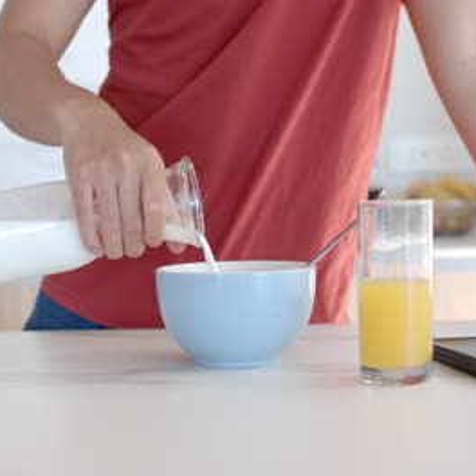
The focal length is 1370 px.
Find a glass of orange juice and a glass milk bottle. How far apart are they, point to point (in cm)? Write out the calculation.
Glass of orange juice: at (395, 291), depth ~ 111.4 cm
Glass milk bottle: at (51, 228), depth ~ 122.4 cm
Gap in the image plane ~ 30.0 cm
Depth gap = 122.4 - 111.4 = 11.0 cm
Straight-line distance = sqrt(gap in the image plane**2 + depth gap**2) = sqrt(30.0**2 + 11.0**2) = 32.0 cm
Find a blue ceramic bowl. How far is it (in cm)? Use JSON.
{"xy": [237, 309], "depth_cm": 117.7}
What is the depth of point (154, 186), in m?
1.167
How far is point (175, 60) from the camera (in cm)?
158.0
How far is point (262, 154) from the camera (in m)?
1.570
